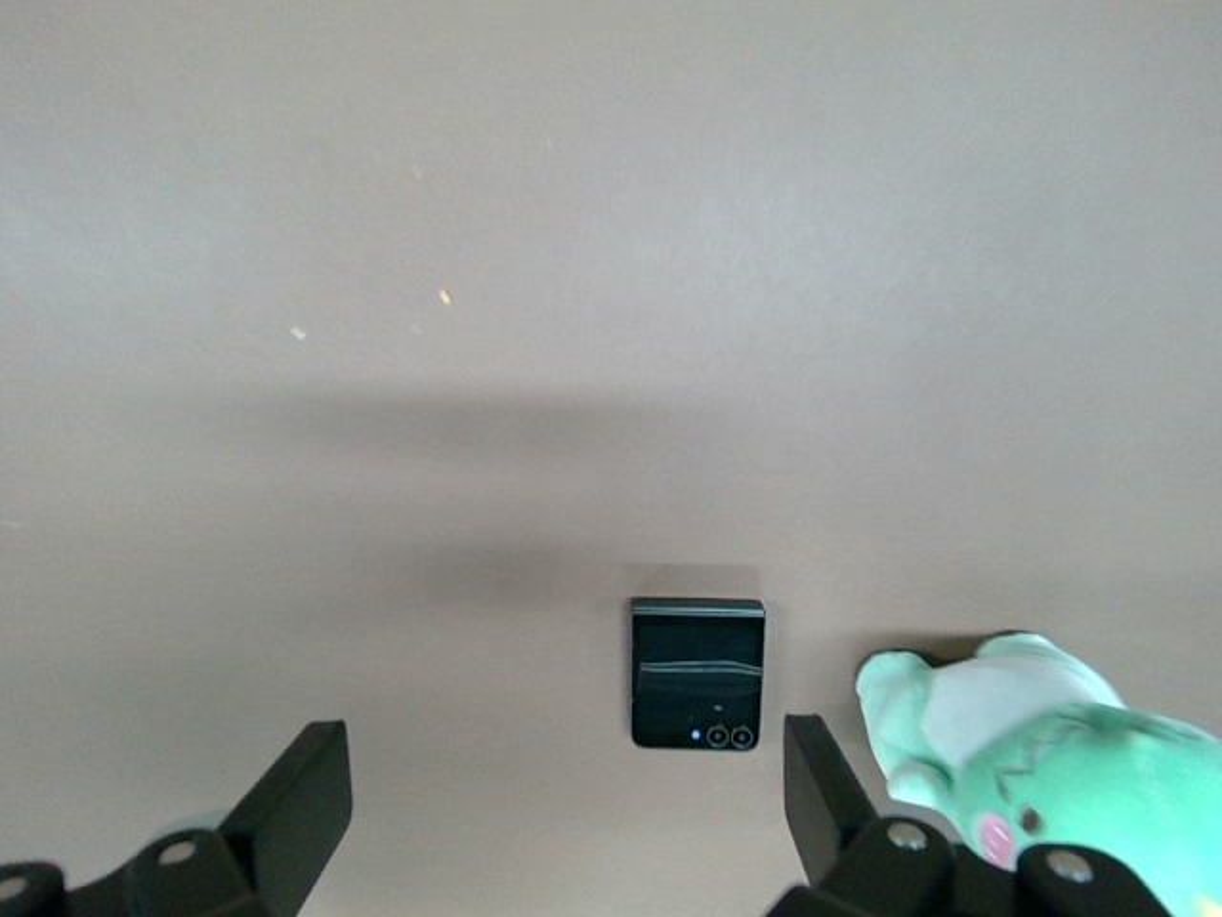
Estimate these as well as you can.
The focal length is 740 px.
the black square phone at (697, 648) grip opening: 7 cm
